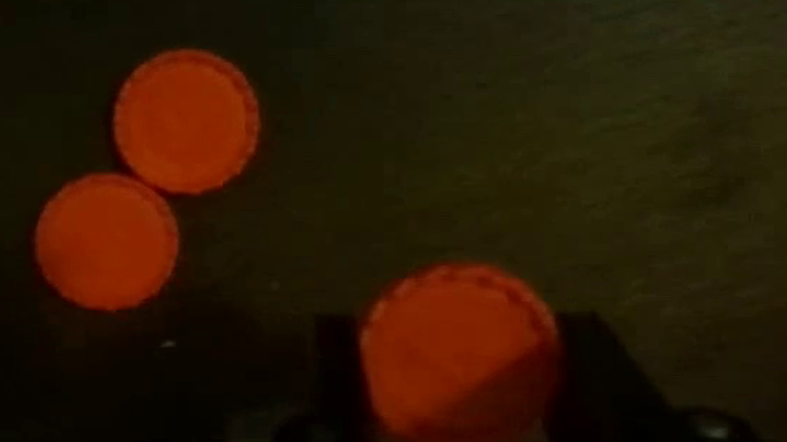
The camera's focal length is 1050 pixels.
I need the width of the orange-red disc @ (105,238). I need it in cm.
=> 3.1 centimeters
